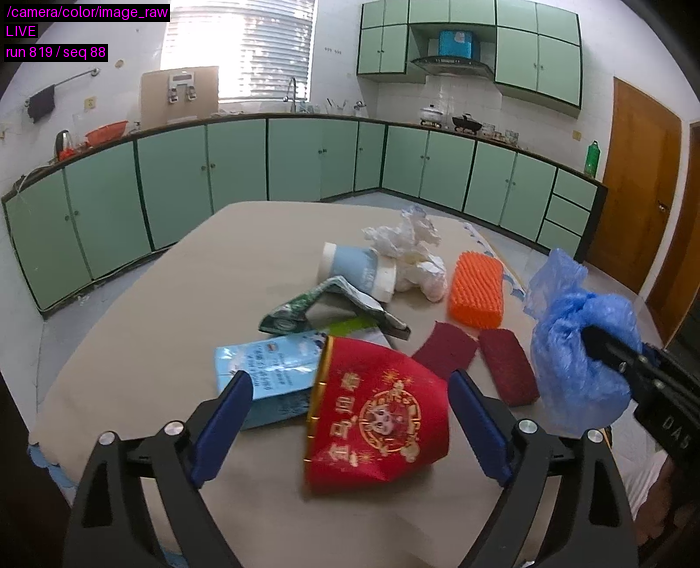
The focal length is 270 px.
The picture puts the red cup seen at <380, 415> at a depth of 0.14 meters.
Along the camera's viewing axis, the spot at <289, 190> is 1.83 meters out.
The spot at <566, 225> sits 1.54 meters from the camera.
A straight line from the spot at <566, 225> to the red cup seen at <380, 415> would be 2.28 meters long.
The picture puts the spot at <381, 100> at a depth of 2.57 meters.
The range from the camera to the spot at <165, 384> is 0.17 meters.
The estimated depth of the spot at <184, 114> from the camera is 1.12 meters.
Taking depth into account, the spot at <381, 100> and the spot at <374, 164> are 1.10 meters apart.
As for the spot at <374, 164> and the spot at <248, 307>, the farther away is the spot at <374, 164>.
